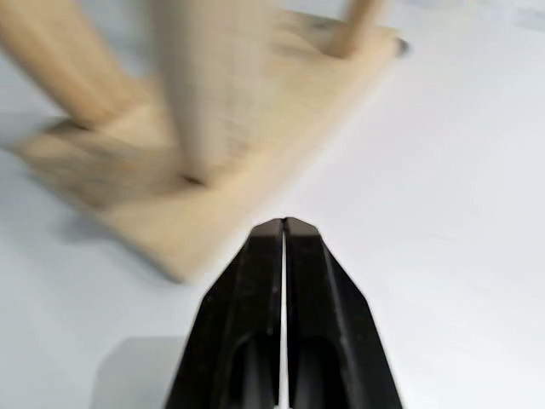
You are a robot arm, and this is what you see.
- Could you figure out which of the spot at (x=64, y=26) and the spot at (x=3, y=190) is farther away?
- The spot at (x=3, y=190)
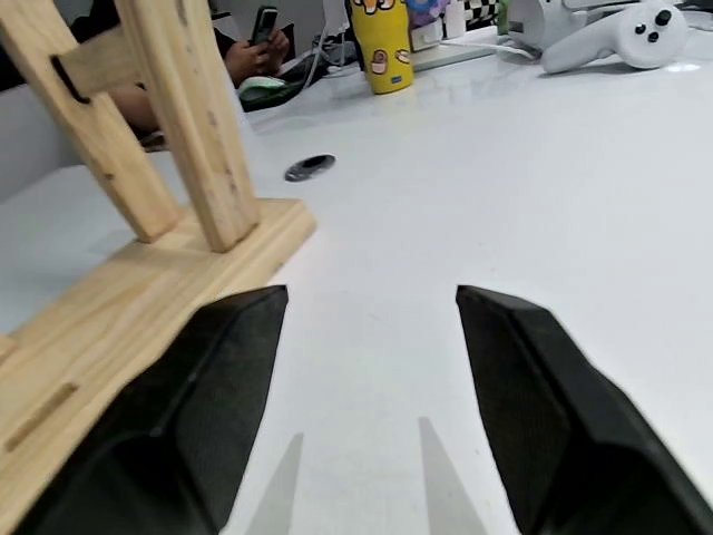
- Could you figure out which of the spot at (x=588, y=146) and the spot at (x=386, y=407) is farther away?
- The spot at (x=588, y=146)
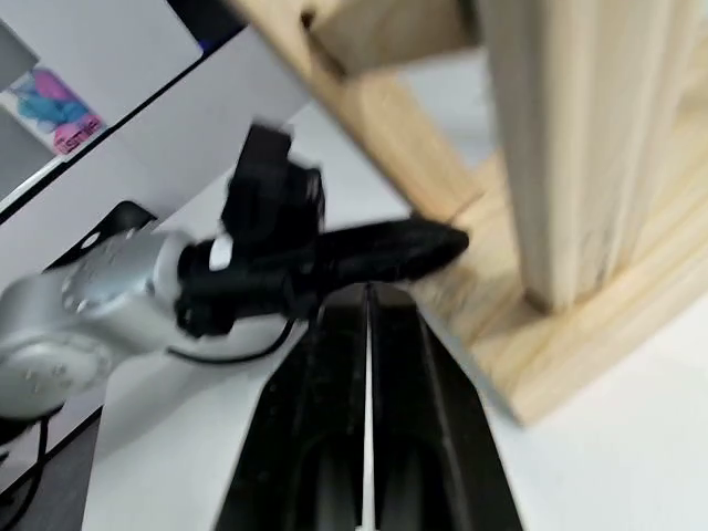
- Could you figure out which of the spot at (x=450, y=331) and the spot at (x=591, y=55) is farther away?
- The spot at (x=450, y=331)
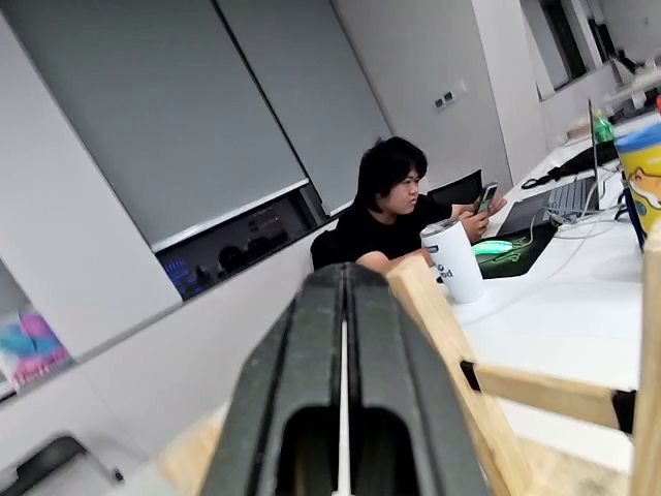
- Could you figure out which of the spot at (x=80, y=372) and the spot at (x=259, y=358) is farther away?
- The spot at (x=80, y=372)
